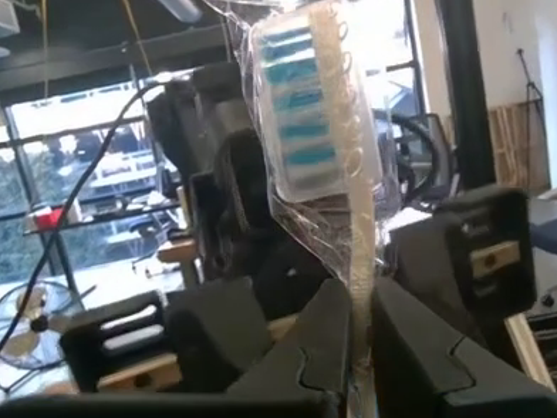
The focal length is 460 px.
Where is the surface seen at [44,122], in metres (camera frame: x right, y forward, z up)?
(-1.925, 4.007, 0.710)

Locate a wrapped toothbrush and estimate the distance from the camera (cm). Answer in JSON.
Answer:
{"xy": [311, 117], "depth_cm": 11.7}

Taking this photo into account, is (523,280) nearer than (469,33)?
Yes

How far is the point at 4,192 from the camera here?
4.118m

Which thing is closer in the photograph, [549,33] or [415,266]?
[415,266]

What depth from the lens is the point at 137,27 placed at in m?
3.823

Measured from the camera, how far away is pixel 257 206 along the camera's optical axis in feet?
0.792

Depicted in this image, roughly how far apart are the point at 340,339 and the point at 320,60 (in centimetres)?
7.2

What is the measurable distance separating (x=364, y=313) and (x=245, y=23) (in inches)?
3.22

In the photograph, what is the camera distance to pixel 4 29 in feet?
12.985

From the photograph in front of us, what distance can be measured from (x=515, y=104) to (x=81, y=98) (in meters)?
3.906

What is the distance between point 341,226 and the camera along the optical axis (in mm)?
116

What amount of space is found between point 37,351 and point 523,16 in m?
4.690

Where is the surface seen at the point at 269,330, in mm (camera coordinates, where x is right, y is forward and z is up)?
(-3, 155, -41)

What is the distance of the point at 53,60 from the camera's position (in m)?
3.967

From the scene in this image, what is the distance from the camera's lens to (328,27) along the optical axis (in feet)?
0.377

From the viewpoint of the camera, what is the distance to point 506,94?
4.298m

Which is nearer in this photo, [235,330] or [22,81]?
[235,330]
